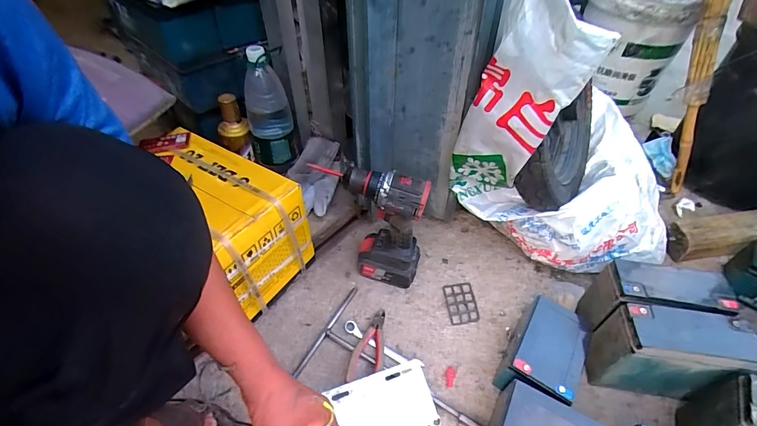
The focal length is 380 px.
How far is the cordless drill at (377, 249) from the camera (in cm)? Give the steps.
Opposite edges: (371, 169), (371, 279)
Real span ≈ 19.6 cm
Span in the image = 279 - 169 = 110 px
Distance = focal length · real span / span in the image = 380 · 19.6 / 110 = 67.7 cm
